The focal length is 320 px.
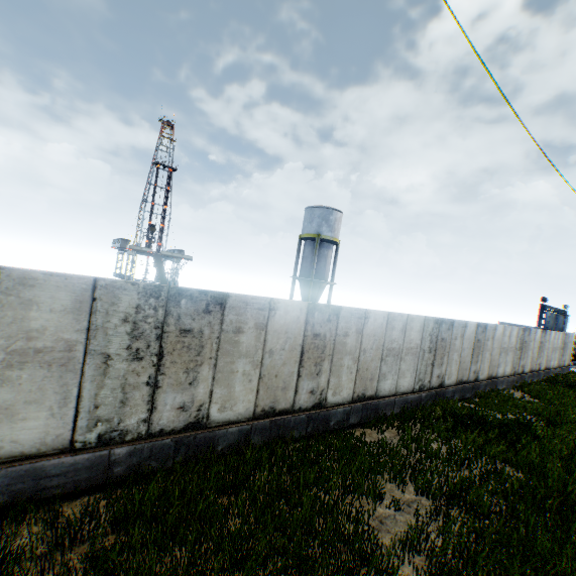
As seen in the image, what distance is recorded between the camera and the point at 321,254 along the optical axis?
111ft

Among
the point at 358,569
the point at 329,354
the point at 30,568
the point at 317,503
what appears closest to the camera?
the point at 30,568

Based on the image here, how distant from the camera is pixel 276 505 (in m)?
5.74

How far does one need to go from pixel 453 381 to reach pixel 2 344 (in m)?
15.6

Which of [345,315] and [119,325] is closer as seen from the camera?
[119,325]

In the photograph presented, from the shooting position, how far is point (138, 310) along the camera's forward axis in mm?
5753

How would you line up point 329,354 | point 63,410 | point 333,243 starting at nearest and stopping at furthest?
point 63,410 < point 329,354 < point 333,243

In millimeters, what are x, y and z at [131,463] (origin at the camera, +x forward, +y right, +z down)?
(5920, -2918, 3272)

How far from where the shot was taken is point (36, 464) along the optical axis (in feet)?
16.3

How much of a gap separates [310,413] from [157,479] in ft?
13.5

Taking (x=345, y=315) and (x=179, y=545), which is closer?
(x=179, y=545)

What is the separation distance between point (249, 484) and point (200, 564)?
6.28 feet

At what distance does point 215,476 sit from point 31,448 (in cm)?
323

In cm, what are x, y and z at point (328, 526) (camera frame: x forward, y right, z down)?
(530, 65, 390)

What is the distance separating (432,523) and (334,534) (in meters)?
2.24

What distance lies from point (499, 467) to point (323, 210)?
2771cm

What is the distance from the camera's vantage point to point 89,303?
5249mm

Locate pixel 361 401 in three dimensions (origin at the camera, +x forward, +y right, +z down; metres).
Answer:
(10.34, 2.33, 3.64)

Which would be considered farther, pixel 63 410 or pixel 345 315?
pixel 345 315

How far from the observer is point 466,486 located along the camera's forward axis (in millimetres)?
7489

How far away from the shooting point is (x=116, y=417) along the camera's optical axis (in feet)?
18.7

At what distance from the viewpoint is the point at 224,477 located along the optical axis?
6348 millimetres

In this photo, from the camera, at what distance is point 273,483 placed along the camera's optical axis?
6040 millimetres
